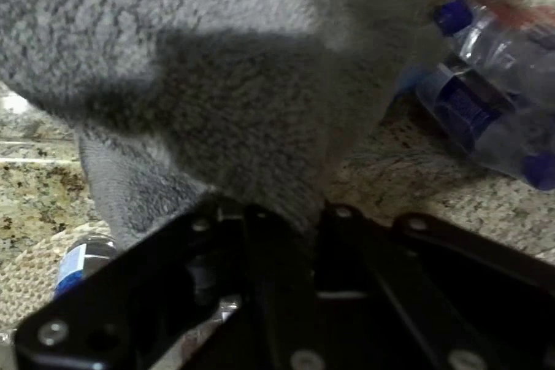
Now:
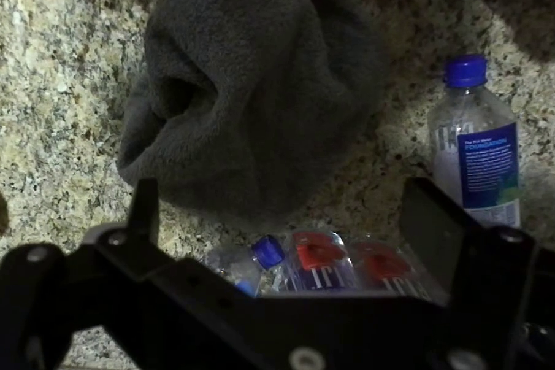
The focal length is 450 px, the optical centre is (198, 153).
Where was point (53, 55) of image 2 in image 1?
out of view
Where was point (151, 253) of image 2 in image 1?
on the gripper
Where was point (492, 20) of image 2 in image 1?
out of view
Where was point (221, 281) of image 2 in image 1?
on the gripper
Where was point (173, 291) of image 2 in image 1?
on the gripper
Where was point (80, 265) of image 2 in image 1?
on the gripper
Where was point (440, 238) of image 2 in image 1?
on the gripper
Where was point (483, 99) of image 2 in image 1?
out of view
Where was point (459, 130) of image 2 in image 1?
out of view
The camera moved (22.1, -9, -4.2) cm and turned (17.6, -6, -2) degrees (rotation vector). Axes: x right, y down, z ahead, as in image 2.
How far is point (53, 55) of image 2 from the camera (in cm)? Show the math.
In image 1: out of view, so can't triangulate
Depth ≈ 43.2 cm
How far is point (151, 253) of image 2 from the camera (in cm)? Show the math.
In image 1: it moves with the camera, so can't triangulate
Depth ≈ 10.9 cm
